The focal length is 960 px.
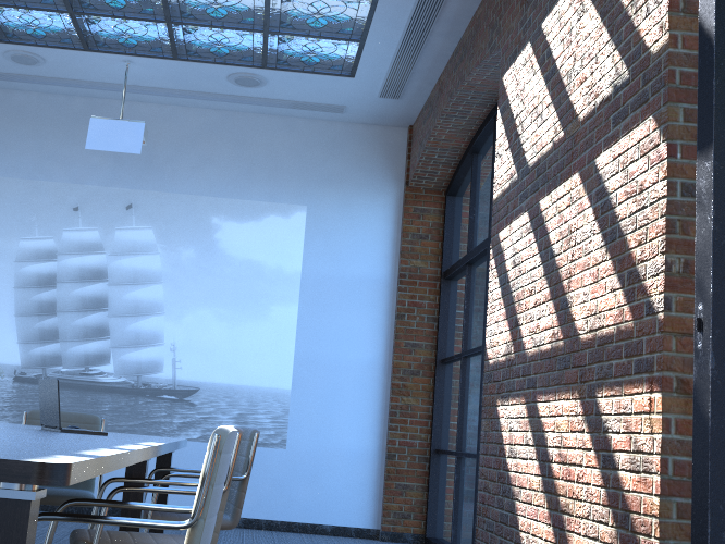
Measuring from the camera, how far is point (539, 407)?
4.52 m

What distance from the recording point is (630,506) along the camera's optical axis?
3.39m

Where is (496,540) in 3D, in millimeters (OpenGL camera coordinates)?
(685, -1375, -5029)

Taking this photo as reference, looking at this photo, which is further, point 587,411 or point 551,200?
point 551,200

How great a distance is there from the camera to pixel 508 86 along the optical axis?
18.6ft

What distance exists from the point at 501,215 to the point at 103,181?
4.99m

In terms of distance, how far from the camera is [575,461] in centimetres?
398

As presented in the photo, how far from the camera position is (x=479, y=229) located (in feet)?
27.2

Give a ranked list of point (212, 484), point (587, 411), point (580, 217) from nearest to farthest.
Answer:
point (212, 484)
point (587, 411)
point (580, 217)

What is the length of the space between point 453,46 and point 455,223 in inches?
85.2

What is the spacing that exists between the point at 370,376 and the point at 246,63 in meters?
3.16

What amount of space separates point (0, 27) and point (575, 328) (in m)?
5.83

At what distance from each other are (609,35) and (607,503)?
6.14 ft

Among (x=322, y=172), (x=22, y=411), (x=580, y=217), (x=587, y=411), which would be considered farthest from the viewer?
(x=322, y=172)

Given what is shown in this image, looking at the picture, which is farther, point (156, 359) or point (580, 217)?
point (156, 359)

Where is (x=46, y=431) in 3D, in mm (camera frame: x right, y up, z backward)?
(-1675, -847, -5012)

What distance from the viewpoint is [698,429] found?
2155 millimetres

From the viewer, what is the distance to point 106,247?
360 inches

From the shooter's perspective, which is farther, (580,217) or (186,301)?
(186,301)

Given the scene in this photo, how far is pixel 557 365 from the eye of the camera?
14.1 ft

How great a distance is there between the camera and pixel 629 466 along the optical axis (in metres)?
3.43

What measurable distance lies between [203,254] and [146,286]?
0.63 metres

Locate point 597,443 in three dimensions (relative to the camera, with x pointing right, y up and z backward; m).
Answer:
(0.89, -0.65, -3.75)
